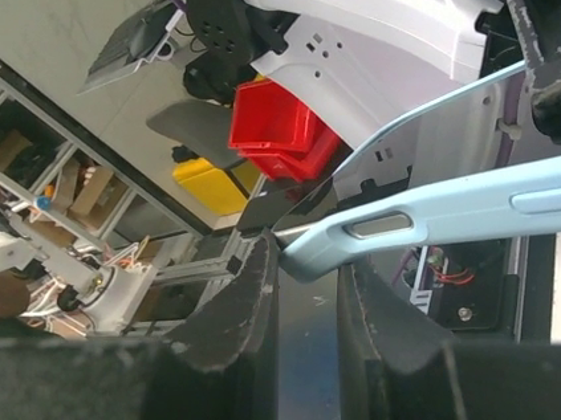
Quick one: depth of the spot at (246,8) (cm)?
It's 37 cm away.
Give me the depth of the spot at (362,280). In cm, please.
About 11 cm from the camera.
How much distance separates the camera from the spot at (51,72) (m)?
I'd say 2.57 m.
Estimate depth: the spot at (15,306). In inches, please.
Roughly 43 in.
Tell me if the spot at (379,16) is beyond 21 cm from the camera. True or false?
true
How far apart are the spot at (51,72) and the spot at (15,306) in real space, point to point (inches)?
Estimated: 71 in.
